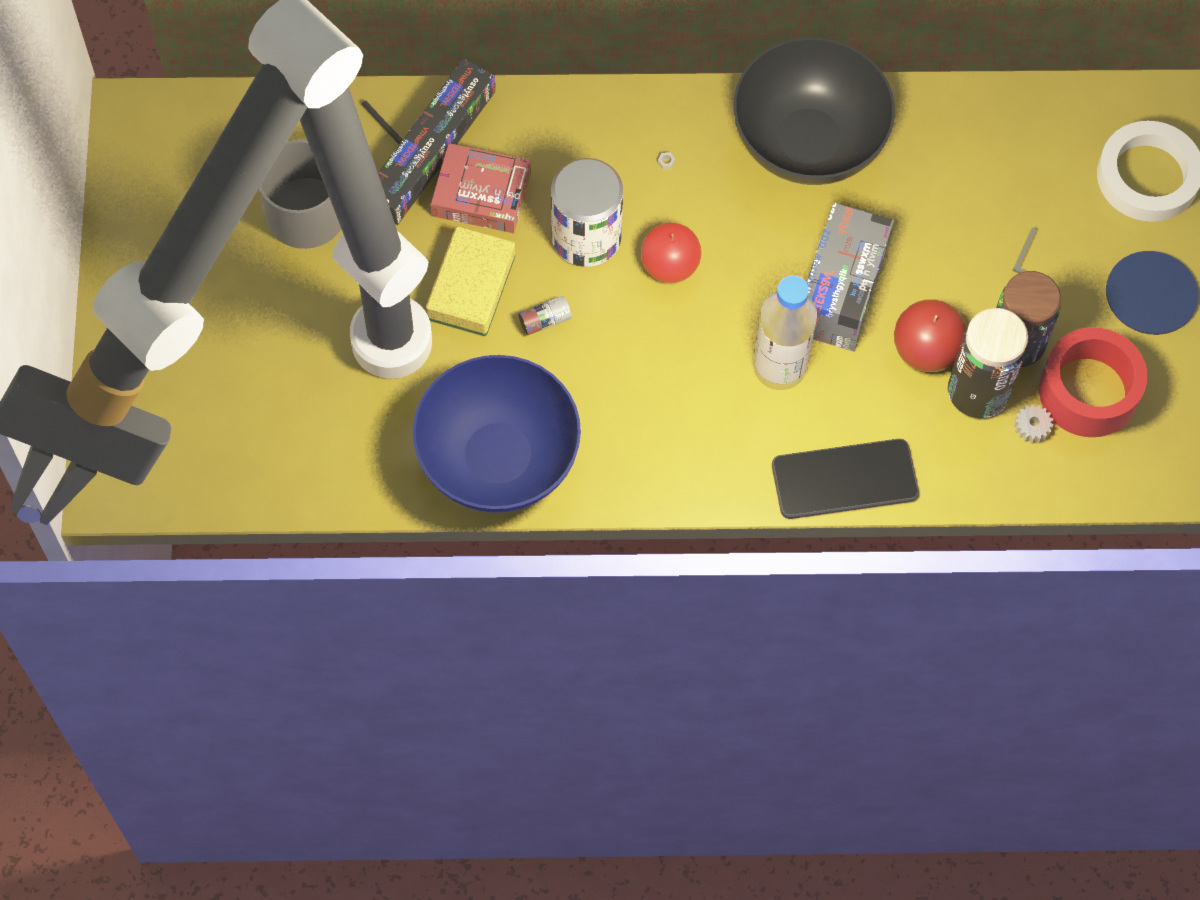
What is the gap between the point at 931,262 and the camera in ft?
9.180

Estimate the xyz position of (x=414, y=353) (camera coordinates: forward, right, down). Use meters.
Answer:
(2.711, -0.190, -0.099)

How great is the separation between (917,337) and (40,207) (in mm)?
885

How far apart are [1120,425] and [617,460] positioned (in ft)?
1.698

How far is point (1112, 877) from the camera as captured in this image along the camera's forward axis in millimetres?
3275

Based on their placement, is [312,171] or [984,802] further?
[984,802]

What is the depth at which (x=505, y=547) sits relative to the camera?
3438 mm

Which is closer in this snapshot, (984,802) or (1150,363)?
(1150,363)

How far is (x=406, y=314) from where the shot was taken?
2660mm

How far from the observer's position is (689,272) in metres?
2.752

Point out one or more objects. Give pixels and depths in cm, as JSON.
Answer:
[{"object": "battery", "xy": [544, 315], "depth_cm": 274.1}, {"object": "can", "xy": [586, 212], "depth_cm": 269.2}]

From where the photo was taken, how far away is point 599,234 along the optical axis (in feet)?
8.938

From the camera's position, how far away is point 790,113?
9.392ft

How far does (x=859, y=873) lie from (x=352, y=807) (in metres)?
0.656

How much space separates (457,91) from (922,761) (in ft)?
2.925

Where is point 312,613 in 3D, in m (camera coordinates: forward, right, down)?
(2.438, -0.265, 0.151)

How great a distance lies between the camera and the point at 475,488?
2.684 meters

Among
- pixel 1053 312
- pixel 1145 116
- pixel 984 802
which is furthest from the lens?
pixel 984 802
